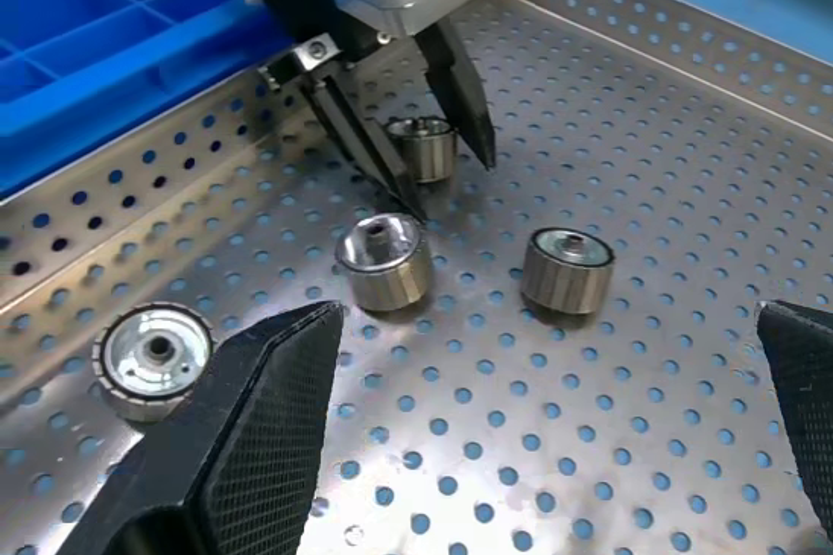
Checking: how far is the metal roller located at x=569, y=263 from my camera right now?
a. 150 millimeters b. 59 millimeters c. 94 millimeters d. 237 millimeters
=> d.
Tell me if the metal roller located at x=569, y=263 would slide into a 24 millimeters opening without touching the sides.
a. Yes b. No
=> b.
